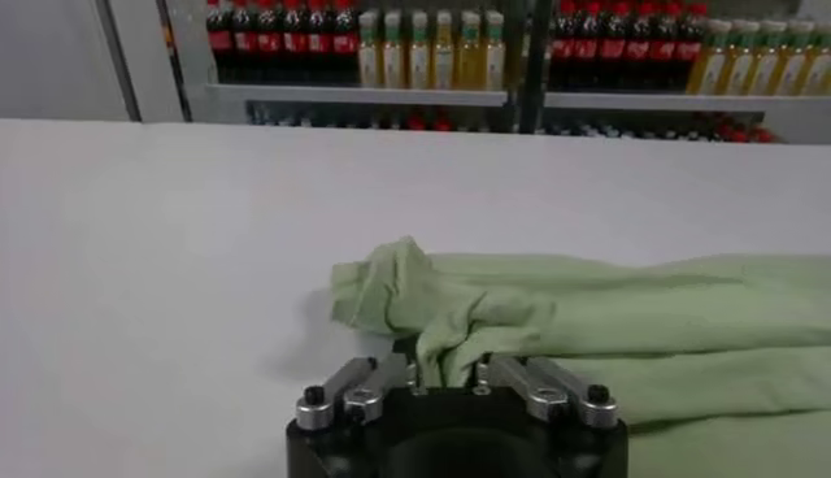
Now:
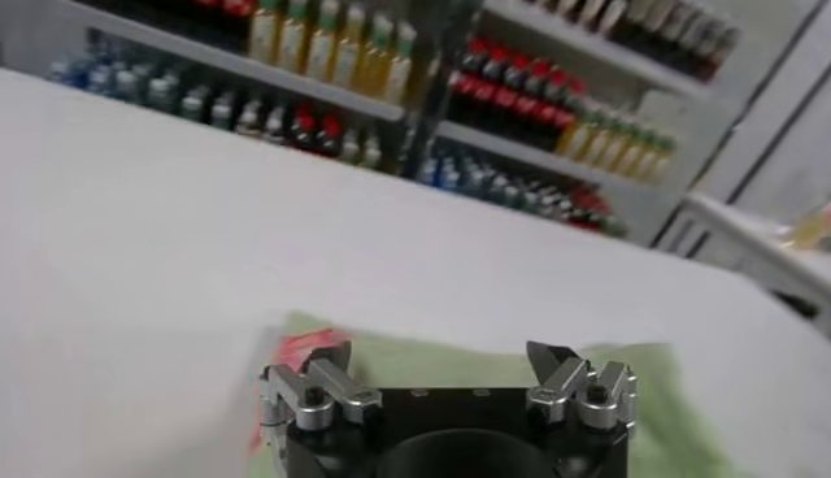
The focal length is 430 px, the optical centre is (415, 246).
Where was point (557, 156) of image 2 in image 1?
[691, 95]
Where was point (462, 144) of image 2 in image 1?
[575, 111]
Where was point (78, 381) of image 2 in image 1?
[251, 281]
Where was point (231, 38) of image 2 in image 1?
[346, 75]
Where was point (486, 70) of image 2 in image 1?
[586, 27]
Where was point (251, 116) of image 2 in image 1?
hidden
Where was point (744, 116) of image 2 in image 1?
out of view
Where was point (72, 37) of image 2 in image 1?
[237, 115]
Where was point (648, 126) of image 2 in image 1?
[810, 26]
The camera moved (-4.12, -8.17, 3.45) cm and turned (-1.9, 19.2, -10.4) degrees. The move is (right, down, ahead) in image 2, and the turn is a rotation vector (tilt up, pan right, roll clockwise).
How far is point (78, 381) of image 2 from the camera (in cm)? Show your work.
Match in image 1: (251, 281)
Lens distortion: small
Without the rotation = (251, 281) rotated by (1.9, -19.2, 10.4) degrees = (51, 221)
Parallax in y = 221 - 381 = -160 px
Pixels from centre = 221 - 246 = -25 px
Depth = (focal length × move down - pixels from centre × move ahead) / parallax = (430 × (-8.17) - (-25) × 3.45) / (-160) = (-3513.1 - (-86.25)) / (-160) = -3426.85 / (-160) = 21.4 cm
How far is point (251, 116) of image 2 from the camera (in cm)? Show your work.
Match in image 1: hidden, so can't triangulate
Estimated depth ≈ 118.6 cm
